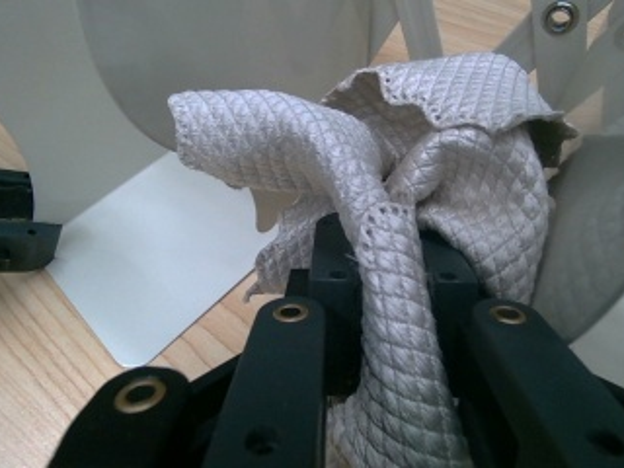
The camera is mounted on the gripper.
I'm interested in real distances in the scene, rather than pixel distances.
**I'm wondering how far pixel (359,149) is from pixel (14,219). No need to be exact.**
around 17cm

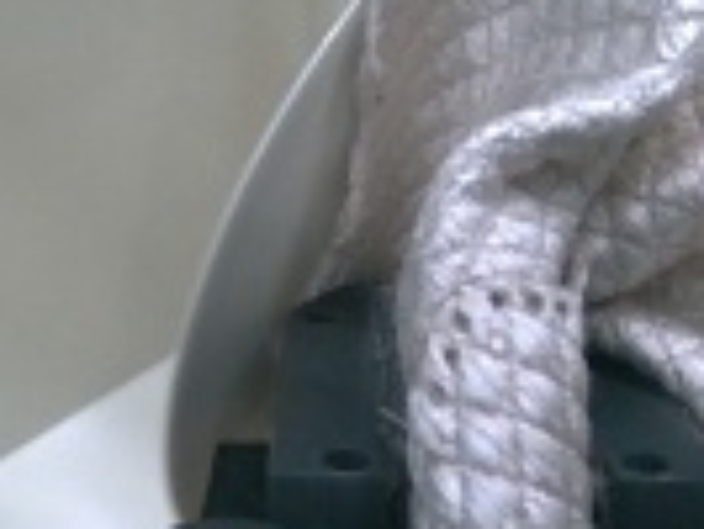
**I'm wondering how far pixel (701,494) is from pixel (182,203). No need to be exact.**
around 16cm

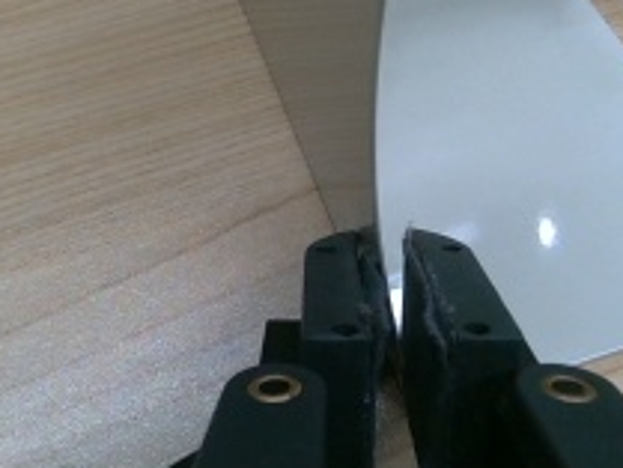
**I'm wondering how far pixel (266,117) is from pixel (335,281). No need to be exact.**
around 6cm

